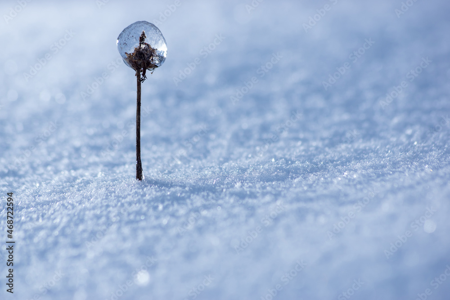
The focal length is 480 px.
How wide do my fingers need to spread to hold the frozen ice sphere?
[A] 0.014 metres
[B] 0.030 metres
[A] 0.014 metres
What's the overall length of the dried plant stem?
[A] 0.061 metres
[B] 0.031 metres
[B] 0.031 metres
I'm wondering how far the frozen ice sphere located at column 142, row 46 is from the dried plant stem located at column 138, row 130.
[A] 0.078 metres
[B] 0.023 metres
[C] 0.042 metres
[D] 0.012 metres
[B] 0.023 metres
